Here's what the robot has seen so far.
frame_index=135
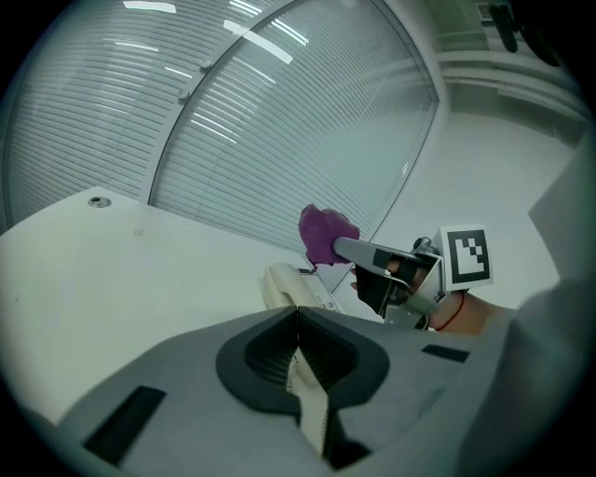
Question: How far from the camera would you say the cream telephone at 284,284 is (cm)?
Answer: roughly 22.8 centimeters

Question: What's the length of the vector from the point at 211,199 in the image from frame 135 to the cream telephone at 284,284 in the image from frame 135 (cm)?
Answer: roughly 38.1 centimeters

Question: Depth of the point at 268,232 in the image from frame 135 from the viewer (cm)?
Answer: roughly 56.1 centimeters

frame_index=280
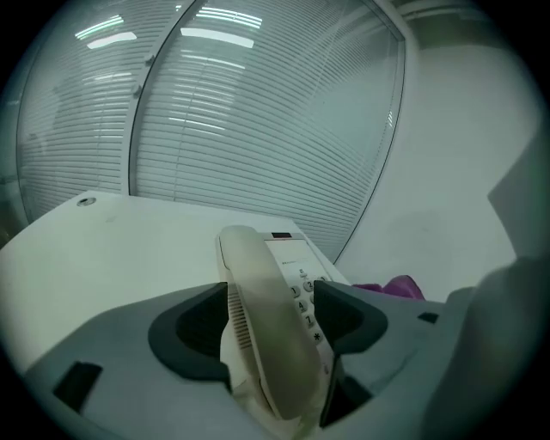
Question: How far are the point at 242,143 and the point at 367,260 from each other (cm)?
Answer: roughly 88.7 centimeters

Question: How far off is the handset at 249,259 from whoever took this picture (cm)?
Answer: roughly 12.5 centimeters

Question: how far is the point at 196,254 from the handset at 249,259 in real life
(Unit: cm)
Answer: roughly 15.1 centimeters

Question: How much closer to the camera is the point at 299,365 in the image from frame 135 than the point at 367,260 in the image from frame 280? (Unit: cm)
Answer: 52.2 centimeters

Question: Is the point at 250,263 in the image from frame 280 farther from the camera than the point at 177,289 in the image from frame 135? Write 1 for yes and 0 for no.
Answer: 0

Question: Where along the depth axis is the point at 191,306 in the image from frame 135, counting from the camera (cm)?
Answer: roughly 17.2 centimeters

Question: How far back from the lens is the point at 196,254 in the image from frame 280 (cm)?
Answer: roughly 21.2 centimeters

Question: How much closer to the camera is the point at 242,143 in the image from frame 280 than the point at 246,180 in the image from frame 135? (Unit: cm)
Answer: 5.8 centimeters

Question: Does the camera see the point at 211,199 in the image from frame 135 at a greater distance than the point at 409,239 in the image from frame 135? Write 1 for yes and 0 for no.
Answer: 0

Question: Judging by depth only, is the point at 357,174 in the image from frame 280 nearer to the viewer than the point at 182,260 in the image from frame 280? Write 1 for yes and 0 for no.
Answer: 0

